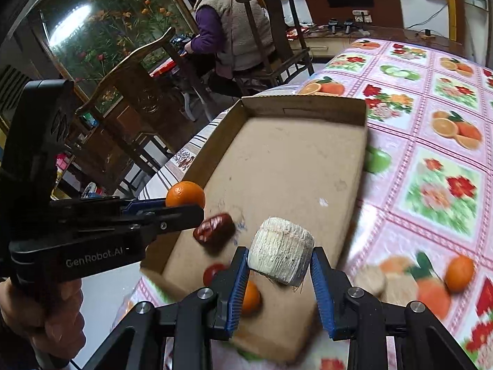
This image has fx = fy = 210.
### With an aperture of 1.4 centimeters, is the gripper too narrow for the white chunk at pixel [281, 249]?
Yep.

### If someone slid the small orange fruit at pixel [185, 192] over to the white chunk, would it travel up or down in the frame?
Down.

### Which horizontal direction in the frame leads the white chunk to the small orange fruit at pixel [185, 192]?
Left.

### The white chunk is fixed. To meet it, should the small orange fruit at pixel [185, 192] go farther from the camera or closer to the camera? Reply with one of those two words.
Closer.

